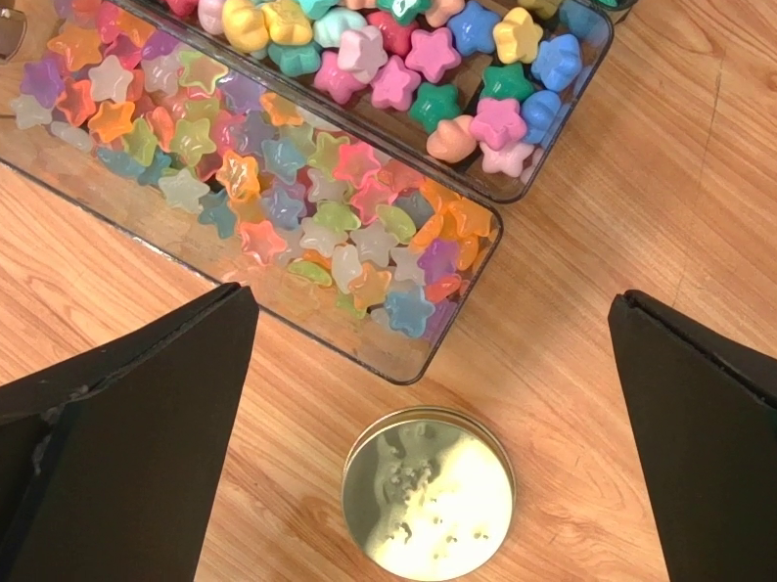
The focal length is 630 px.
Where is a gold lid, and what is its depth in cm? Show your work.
Pixel: (429, 494)
Edges: (342, 482), (514, 505)
Span in pixels = sqrt((514 - 342)^2 + (505 - 482)^2) = 174 px
Physical span ≈ 8.2 cm
Depth = focal length * physical span / span in pixels = 630 * 8.2 / 174 = 29.7 cm
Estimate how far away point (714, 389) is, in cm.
9.4
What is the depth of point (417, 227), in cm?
27.9
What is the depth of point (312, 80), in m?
0.287
